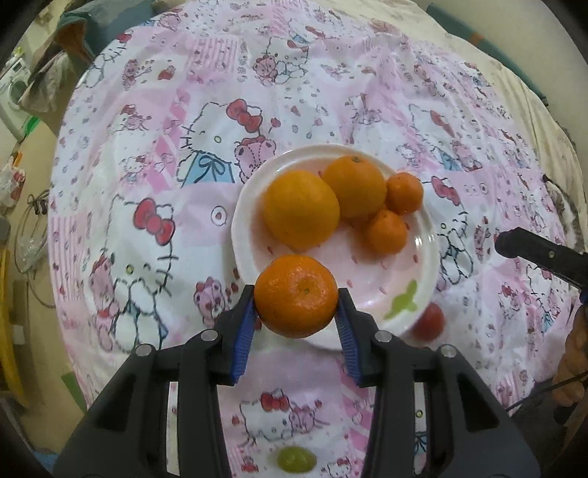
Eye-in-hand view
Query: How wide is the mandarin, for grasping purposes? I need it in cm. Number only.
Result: 4.1
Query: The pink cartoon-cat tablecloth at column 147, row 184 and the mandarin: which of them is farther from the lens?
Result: pink cartoon-cat tablecloth
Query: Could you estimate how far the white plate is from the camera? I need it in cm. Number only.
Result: 20.1
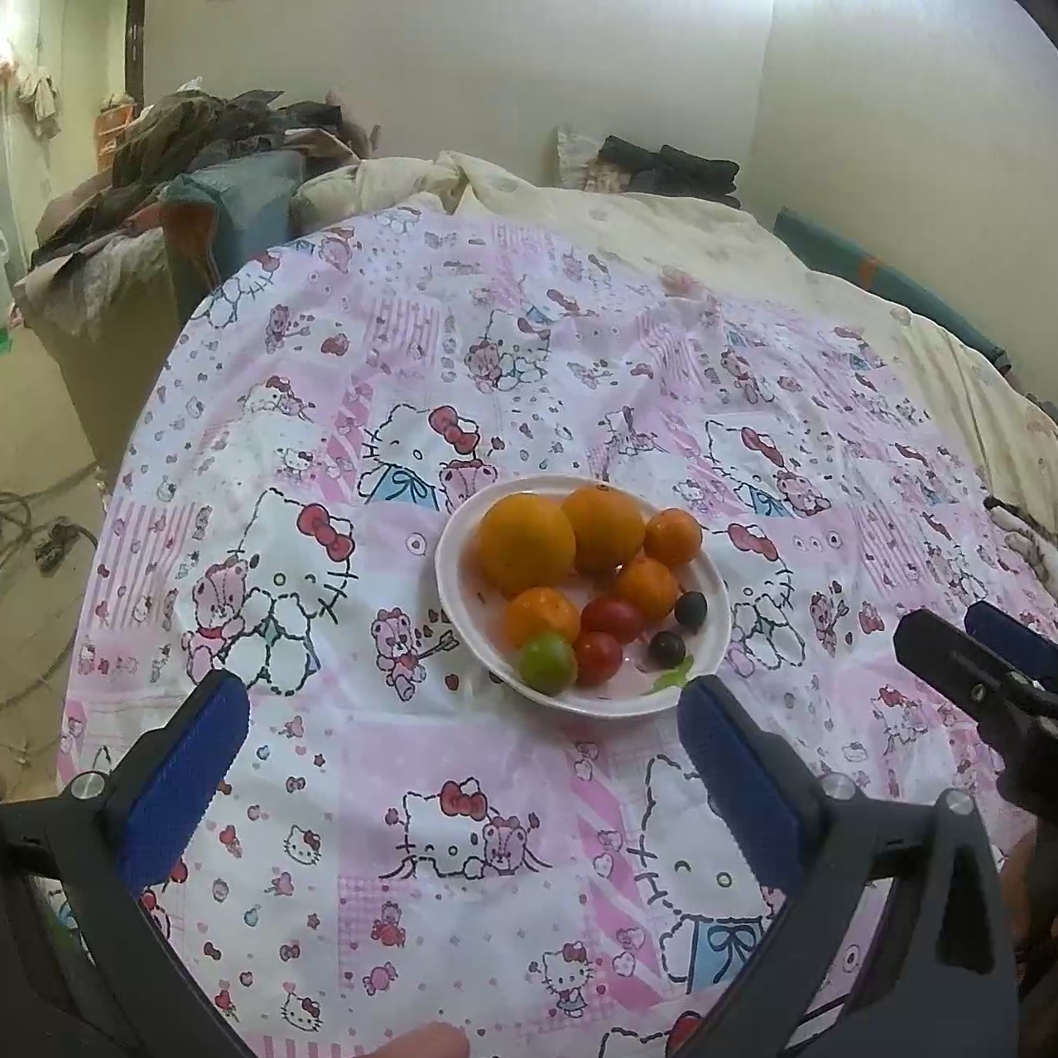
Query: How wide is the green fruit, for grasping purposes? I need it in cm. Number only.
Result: 3.1
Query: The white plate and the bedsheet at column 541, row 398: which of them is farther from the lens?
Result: bedsheet
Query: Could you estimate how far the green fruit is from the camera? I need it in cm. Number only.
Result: 25.1
